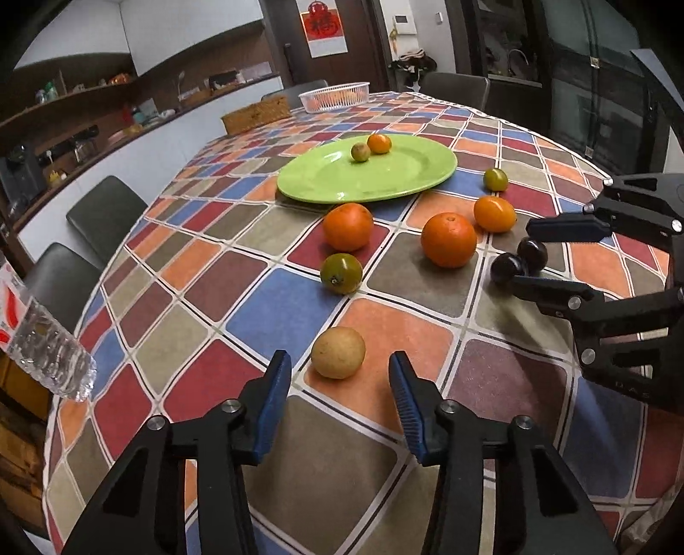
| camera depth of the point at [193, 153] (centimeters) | 158.9 |
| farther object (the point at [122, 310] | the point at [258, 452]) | point at [122, 310] |
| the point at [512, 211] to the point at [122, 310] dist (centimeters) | 40.5 |
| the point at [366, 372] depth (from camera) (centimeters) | 13.7 |
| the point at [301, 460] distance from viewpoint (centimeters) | 11.0 |
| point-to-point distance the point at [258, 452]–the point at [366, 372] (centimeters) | 8.4 |
